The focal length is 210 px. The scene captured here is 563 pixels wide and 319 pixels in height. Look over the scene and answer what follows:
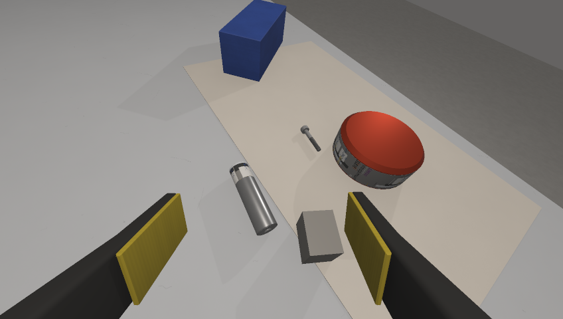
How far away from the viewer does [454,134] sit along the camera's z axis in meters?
0.28

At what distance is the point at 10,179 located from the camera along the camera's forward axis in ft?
0.57

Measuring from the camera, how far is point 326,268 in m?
0.16

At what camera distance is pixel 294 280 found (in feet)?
0.50

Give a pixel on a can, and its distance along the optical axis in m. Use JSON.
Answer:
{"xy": [377, 149], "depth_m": 0.193}

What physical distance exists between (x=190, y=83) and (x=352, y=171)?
0.24 metres

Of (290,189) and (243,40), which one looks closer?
(290,189)

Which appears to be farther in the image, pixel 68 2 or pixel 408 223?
pixel 68 2

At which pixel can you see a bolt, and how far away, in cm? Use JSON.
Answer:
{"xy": [311, 139], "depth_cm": 23.1}

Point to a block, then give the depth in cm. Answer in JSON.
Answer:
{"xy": [319, 236], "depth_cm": 14.5}

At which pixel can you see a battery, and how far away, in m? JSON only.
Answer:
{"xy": [252, 199], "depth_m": 0.168}

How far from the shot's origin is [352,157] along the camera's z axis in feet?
0.63

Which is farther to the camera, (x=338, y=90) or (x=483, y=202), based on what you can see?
(x=338, y=90)

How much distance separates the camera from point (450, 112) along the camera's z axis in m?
1.84

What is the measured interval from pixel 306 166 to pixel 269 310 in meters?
0.13

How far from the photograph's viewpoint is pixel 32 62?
0.874ft

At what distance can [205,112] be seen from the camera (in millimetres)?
247

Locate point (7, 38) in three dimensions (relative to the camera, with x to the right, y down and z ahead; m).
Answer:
(-0.388, -0.171, 0.290)

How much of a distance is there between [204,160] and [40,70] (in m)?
0.26

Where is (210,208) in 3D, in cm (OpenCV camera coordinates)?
(-6.1, 4.2, 17.8)

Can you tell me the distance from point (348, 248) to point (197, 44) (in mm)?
372
